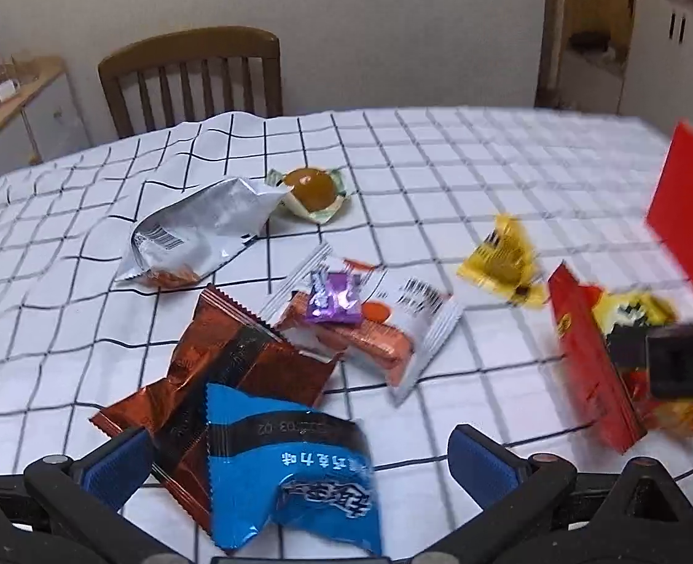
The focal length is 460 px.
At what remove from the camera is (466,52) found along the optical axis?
1.12 meters

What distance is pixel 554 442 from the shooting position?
210 millimetres

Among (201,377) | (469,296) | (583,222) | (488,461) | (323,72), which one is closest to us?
(488,461)

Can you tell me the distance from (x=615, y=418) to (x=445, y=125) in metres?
0.40

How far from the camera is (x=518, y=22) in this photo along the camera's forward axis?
108.2 centimetres

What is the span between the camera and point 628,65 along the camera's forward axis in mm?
1981

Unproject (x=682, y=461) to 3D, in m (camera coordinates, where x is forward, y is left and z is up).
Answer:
(0.192, -0.192, -0.093)

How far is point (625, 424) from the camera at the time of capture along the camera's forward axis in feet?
0.55

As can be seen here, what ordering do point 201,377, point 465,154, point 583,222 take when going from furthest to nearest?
point 465,154 → point 583,222 → point 201,377

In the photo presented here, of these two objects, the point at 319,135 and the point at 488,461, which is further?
the point at 319,135

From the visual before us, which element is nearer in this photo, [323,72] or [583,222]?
[583,222]

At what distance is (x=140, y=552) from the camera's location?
5.7cm

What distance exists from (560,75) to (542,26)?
1901mm

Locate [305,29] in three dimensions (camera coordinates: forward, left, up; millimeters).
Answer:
(1010, 86, 622)

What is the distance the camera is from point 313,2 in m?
0.97

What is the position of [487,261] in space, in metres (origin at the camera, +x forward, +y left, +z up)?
(0.293, -0.093, 0.015)

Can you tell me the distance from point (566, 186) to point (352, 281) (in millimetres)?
275

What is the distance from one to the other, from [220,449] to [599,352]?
0.560ft

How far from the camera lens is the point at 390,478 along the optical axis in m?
0.20

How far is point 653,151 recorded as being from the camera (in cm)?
49.1

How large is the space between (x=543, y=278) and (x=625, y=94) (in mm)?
2542

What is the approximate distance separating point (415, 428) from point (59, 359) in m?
0.22

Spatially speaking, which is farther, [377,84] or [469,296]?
[377,84]
